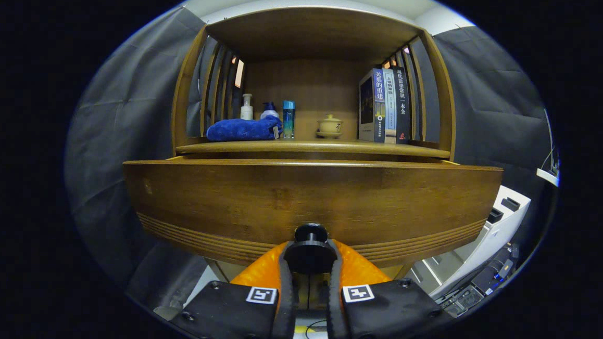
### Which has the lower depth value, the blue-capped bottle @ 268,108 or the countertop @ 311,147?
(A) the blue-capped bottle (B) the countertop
(B)

